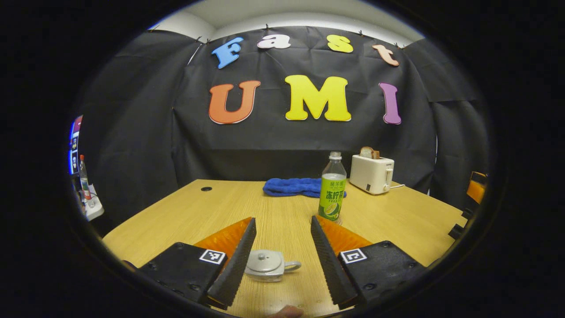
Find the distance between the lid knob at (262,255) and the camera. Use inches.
About 5.7 inches.

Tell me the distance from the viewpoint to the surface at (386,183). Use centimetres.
About 44.1 centimetres.

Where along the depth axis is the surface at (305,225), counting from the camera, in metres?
About 0.320 metres.

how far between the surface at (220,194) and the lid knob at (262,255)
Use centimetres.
About 42.0 centimetres.

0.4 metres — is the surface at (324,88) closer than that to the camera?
Nope.

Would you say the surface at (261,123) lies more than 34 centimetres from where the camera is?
Yep.

